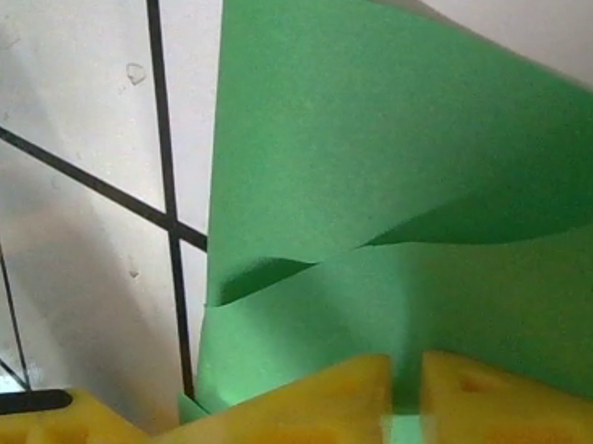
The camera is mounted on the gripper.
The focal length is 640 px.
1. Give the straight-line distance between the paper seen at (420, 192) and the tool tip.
about 0.031 m
